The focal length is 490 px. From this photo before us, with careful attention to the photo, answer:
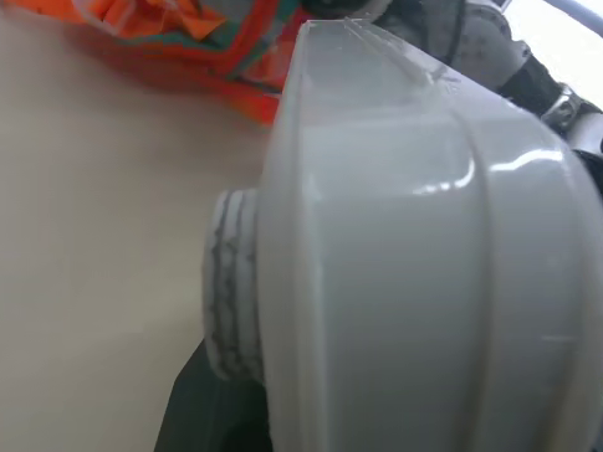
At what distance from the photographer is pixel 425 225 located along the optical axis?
0.05 m

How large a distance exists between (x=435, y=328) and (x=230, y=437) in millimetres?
28

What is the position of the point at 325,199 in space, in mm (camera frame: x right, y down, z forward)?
(3, -3, 53)

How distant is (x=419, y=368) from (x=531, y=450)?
0.059 ft

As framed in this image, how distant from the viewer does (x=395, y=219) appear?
0.171 feet

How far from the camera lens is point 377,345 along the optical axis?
0.05 m

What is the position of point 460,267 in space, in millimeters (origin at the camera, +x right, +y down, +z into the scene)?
(17, 4, 51)

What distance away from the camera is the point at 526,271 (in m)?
0.05

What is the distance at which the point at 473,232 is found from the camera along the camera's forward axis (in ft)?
0.17

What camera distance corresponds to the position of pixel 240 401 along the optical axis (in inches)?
2.43

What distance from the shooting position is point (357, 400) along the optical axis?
0.170 feet

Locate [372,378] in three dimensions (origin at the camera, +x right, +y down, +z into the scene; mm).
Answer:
(7, 16, 51)

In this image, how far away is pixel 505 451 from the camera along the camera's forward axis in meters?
0.06

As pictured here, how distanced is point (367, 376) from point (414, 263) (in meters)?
0.01

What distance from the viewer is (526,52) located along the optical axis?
0.36 meters

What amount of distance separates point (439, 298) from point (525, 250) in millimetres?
10
